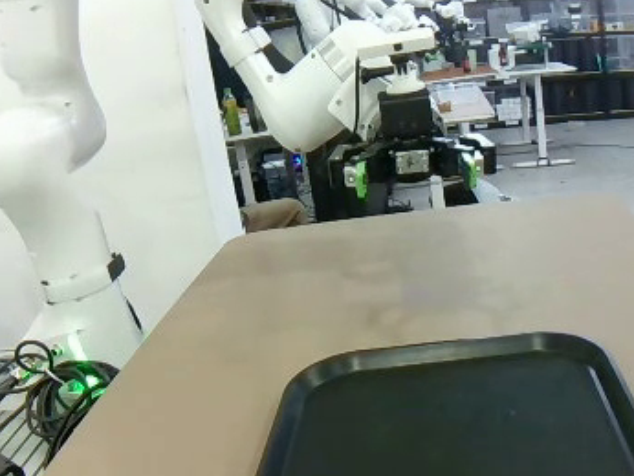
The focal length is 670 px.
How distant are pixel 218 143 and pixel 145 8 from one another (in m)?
0.496

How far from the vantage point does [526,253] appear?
2.357 ft

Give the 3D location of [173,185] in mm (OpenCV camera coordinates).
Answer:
(-429, -158, 1961)

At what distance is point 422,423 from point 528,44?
16.523ft

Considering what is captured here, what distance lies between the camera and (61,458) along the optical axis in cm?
51.5

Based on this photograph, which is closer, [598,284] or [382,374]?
[382,374]

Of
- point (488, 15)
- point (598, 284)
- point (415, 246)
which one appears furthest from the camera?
point (488, 15)

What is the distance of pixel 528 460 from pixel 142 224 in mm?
1754

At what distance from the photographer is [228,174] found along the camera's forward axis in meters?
2.151

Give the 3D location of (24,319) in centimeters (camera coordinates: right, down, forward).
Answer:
(-107.1, 27.7, 227.5)

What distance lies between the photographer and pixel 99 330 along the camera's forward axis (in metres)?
0.885

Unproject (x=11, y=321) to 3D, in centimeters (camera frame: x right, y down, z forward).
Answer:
(-112.9, 28.4, 228.1)

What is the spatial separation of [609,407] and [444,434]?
11.6cm

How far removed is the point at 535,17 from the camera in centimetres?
566.6

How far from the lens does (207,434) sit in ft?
1.652

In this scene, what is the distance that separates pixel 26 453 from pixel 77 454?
28.9 cm

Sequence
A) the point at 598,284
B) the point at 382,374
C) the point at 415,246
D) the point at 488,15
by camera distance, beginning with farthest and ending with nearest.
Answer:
the point at 488,15, the point at 415,246, the point at 598,284, the point at 382,374

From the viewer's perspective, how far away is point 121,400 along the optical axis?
1.949 ft

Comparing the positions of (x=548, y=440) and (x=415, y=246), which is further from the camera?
(x=415, y=246)

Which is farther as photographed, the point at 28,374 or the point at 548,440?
the point at 28,374

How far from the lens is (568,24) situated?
18.466ft

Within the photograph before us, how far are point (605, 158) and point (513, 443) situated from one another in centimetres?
475.0

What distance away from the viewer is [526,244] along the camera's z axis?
0.752m
